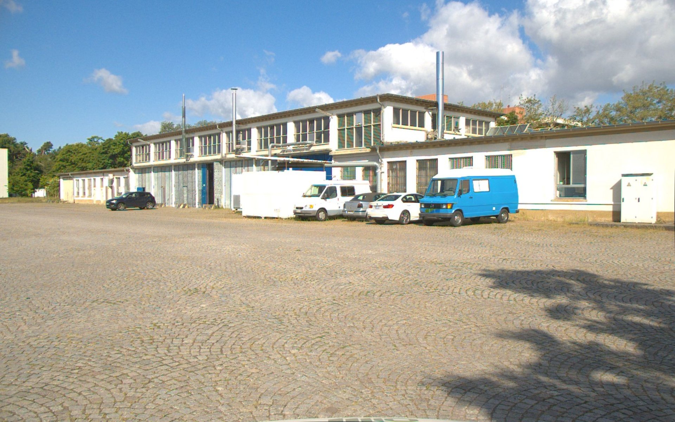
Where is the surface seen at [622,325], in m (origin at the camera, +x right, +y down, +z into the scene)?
(3.56, 1.42, 7.21)

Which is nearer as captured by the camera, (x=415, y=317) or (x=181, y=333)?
(x=181, y=333)

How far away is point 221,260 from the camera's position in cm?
1242

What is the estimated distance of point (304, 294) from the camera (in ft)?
28.9

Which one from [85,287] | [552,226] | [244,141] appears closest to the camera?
[85,287]

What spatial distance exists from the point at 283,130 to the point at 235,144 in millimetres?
5477

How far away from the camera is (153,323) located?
6783 millimetres

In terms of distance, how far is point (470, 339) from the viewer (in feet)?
20.9

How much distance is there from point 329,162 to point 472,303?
25.9 metres

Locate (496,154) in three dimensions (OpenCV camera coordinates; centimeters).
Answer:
(815, -269, 3009)

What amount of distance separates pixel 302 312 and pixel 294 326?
0.80m

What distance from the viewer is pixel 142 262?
12012mm

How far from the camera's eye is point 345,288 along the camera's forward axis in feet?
31.1

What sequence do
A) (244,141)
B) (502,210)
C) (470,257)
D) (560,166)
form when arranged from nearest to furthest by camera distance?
(470,257) → (502,210) → (560,166) → (244,141)

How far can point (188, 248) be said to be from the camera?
49.5 ft

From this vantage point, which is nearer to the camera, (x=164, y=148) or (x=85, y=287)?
(x=85, y=287)

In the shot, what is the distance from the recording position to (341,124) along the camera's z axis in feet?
131

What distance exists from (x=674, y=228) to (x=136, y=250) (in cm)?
1960

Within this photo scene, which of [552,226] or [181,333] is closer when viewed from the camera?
[181,333]

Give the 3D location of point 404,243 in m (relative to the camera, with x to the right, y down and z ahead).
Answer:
(1.77, 0.99, 16.47)

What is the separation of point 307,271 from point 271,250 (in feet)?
11.4

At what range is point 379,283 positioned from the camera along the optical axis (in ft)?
32.3

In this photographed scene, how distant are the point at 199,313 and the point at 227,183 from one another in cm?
4470
